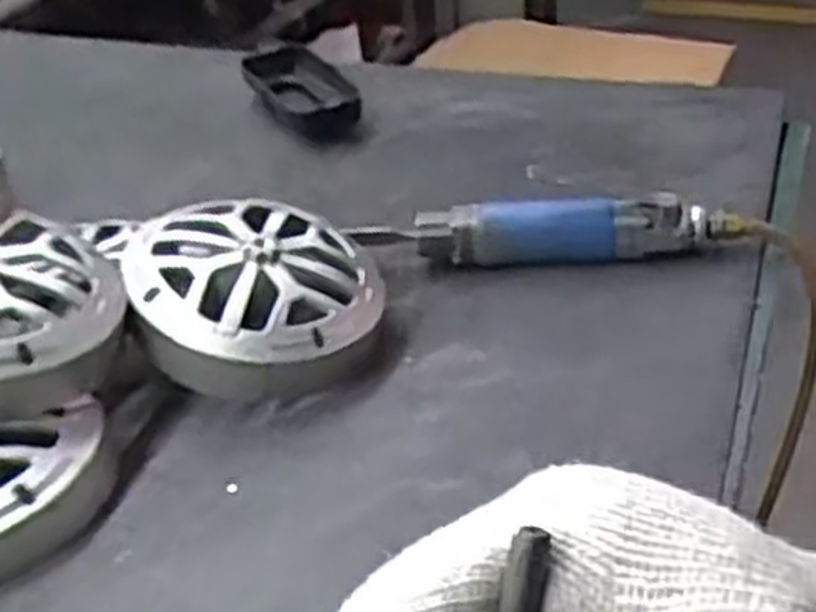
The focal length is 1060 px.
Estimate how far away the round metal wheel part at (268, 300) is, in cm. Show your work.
Edges: (128, 298), (386, 300)
Physical span ≈ 12.5 cm
Span in pixels = √((386 − 128)² + (300 − 298)²) = 258 px
Depth = focal length × physical span ÷ span in pixels = 1060 × 12.5 ÷ 258 = 51.4 cm
